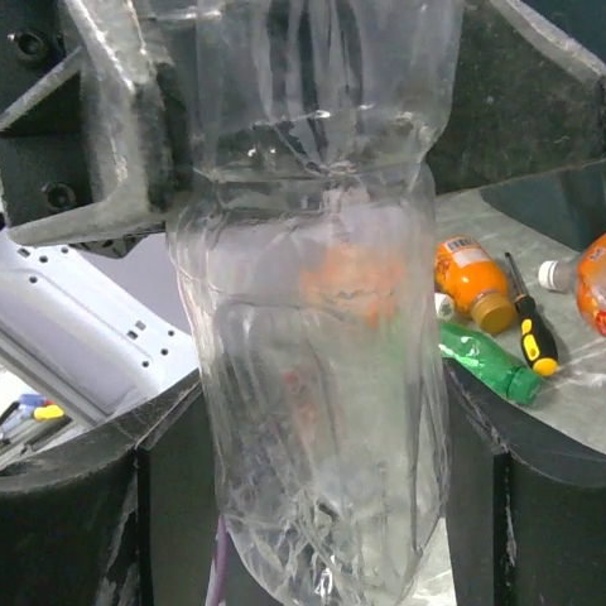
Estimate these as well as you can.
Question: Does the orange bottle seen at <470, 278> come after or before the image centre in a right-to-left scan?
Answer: before

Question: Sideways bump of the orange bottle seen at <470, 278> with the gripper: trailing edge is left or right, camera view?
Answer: left

